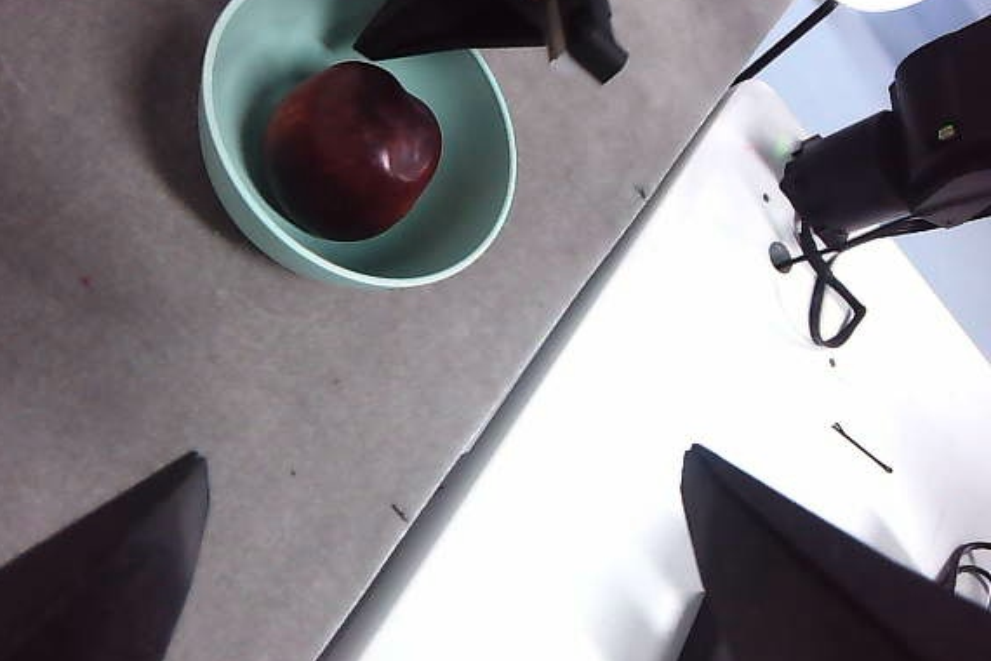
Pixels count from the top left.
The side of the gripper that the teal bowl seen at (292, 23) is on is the left.
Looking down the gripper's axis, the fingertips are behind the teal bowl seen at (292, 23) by 20.9 centimetres.
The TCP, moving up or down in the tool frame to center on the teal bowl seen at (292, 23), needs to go 5.7 centimetres up.
